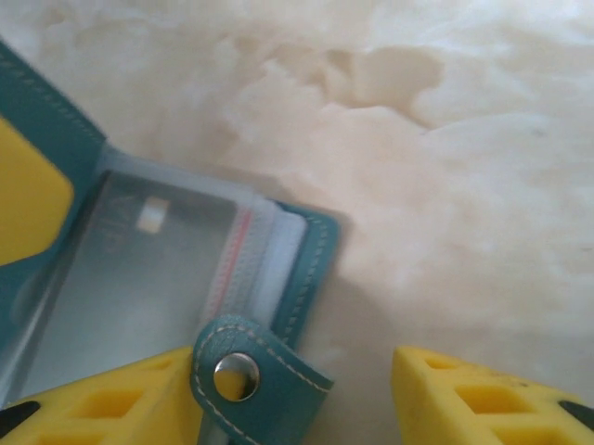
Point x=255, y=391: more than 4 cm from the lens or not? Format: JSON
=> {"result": true}
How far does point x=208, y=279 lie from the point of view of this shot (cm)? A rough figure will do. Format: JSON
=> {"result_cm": 11}
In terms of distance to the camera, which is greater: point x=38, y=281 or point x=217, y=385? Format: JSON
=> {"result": "point x=38, y=281"}
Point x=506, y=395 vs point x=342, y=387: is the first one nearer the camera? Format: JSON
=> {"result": true}
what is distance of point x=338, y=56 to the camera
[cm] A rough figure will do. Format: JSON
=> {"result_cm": 13}
